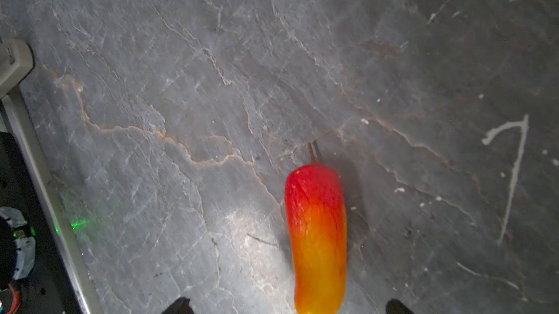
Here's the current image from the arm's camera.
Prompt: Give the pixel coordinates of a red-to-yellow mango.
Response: (316, 239)

